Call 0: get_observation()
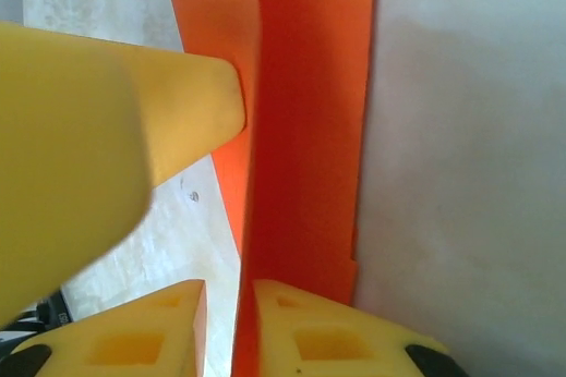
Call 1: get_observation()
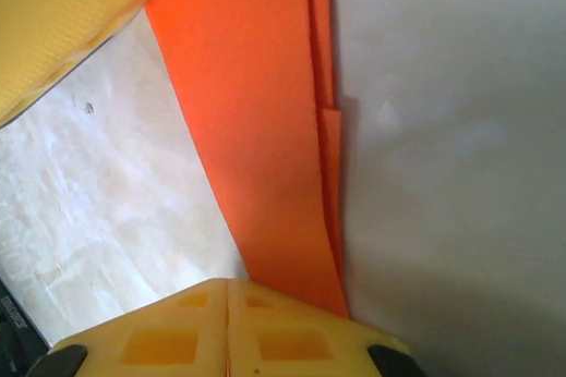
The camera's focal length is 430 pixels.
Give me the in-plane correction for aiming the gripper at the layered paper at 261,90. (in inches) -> 0.2 inches right, then 1.9 inches up.
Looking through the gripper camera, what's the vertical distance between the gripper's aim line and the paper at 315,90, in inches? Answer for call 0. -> 1.7 inches up.
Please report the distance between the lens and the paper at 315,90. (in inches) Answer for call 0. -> 3.4 inches.
